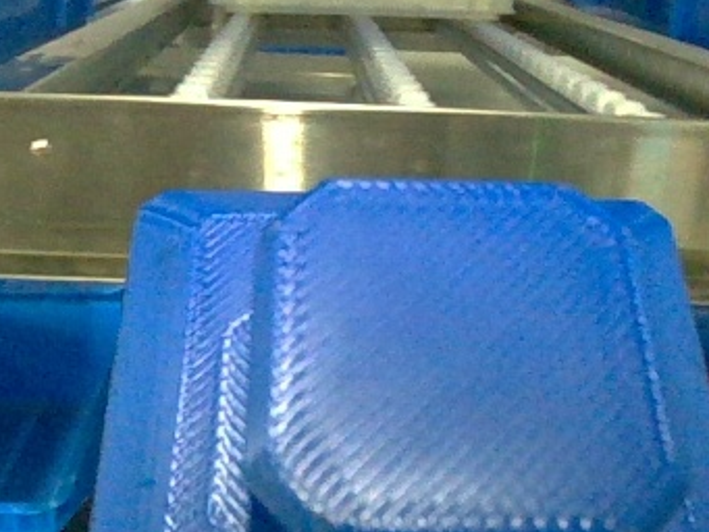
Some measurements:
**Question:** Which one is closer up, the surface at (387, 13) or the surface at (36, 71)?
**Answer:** The surface at (36, 71) sits closer.

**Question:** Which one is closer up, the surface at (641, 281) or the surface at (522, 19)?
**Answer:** The surface at (641, 281) sits closer.

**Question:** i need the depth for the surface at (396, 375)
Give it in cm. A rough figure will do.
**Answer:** Roughly 6 cm.

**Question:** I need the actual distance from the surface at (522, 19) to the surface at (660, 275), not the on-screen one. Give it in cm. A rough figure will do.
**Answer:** Approximately 109 cm.

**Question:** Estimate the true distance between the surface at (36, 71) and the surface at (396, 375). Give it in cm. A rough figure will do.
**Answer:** About 47 cm.

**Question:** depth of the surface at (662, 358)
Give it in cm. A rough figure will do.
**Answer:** Roughly 6 cm.

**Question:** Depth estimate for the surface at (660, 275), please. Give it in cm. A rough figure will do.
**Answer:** It's roughly 7 cm from the lens.

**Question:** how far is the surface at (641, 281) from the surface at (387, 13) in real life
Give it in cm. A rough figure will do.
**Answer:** They're about 103 cm apart.

